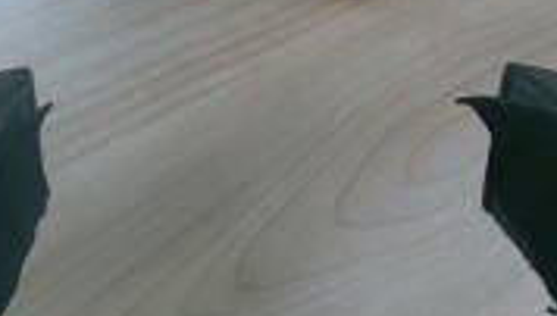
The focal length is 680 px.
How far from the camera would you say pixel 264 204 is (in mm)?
171

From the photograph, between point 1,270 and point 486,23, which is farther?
point 486,23

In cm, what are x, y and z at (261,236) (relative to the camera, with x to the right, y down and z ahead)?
(-0.5, 1.9, 16.9)

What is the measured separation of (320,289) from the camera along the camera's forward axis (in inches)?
6.69

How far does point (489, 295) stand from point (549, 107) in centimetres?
9.4

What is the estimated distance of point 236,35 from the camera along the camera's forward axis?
178 mm

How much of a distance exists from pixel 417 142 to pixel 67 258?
94mm

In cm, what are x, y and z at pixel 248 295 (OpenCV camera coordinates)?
(-0.8, 3.3, 16.6)

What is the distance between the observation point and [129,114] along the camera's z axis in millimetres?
168

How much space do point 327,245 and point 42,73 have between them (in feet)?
0.275

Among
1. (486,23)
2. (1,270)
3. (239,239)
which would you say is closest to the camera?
(1,270)

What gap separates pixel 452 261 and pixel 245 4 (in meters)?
0.085

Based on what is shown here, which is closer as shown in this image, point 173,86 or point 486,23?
point 173,86

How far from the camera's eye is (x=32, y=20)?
6.60 inches

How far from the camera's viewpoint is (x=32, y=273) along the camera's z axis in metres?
0.157

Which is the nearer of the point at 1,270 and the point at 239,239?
the point at 1,270

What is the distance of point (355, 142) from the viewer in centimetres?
17.9

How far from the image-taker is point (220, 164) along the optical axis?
171 millimetres

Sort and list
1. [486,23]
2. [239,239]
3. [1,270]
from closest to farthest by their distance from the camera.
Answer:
[1,270]
[239,239]
[486,23]

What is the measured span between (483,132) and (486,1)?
0.038 m

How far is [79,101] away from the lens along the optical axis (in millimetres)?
166

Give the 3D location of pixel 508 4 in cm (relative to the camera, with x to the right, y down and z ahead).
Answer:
(6.4, -4.3, 19.5)

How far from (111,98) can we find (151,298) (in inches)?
1.99
